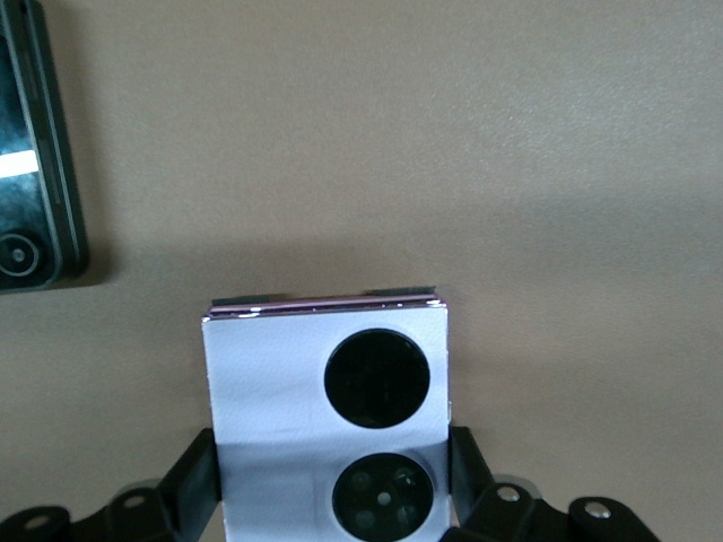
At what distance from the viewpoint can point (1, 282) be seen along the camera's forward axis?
12.5cm

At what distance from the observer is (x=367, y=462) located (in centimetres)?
13.7

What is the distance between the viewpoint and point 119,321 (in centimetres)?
14.1

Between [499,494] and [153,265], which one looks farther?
[153,265]

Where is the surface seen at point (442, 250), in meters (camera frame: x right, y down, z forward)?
(0.025, -0.008, 0.143)

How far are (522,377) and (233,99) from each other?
0.431ft

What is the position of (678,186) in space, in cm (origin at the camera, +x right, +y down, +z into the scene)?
(10.5, -3.0, 14.5)

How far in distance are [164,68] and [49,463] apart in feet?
0.441

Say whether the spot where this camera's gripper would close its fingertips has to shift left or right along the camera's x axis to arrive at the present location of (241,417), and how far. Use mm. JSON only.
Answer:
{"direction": "left", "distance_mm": 28}

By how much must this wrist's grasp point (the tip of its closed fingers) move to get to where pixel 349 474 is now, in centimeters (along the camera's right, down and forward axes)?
(0.5, 0.0, -2.7)

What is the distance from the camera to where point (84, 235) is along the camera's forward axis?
0.442ft

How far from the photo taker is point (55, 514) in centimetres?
10.3

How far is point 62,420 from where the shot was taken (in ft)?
0.473

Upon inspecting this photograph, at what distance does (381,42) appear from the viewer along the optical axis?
13.3cm

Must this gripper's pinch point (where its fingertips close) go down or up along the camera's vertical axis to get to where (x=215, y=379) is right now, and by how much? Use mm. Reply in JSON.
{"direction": "up", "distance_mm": 30}

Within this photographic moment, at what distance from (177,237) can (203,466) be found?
7.1 centimetres

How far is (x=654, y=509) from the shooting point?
0.162m

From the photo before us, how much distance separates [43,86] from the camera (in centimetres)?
12.3

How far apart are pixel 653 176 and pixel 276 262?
0.418 feet

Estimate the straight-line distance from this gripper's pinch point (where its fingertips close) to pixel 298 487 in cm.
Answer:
2.7

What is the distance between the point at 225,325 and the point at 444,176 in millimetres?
82

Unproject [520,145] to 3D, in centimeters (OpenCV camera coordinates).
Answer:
(5.0, -4.2, 14.0)

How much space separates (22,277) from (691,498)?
23.8 cm
